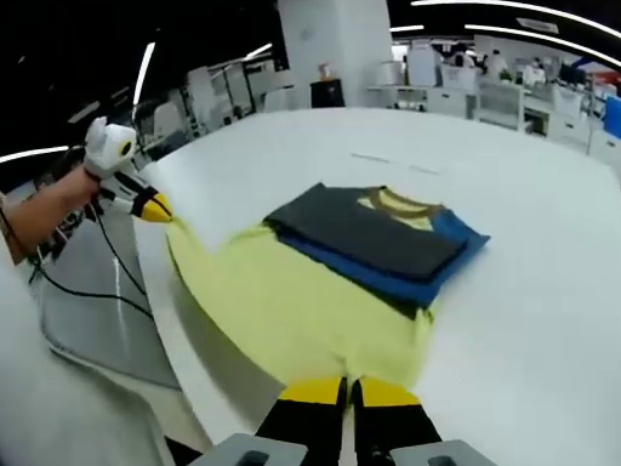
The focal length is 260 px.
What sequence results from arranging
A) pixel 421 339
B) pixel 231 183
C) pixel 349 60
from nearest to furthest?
pixel 421 339
pixel 231 183
pixel 349 60

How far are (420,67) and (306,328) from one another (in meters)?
2.673

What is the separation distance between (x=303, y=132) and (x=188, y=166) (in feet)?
1.674

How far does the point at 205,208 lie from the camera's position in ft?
1.892

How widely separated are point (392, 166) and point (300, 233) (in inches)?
11.43

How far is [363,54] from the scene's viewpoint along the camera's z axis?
8.699 feet

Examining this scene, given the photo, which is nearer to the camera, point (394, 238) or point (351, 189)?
point (394, 238)

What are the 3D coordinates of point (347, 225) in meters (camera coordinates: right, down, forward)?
(0.053, -0.011, 0.370)

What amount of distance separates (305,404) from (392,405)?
0.030m

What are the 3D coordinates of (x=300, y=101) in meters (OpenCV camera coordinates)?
(-0.187, -1.847, 3.287)

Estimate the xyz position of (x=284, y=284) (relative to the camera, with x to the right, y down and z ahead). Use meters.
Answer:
(-0.033, 0.063, 0.312)

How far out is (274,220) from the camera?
41.4 cm

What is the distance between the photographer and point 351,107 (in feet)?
9.201

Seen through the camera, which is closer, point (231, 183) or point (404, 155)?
point (404, 155)

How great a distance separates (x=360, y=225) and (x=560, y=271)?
28.9cm

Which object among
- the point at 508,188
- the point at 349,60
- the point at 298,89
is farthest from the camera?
the point at 298,89

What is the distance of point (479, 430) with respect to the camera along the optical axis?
124 millimetres

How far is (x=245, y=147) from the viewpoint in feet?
3.200

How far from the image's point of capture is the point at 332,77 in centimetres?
269.6

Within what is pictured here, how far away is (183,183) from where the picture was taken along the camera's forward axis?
31.79 inches

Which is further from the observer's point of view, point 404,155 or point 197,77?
point 197,77

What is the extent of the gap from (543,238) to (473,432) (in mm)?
289

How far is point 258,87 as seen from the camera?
435.1 centimetres
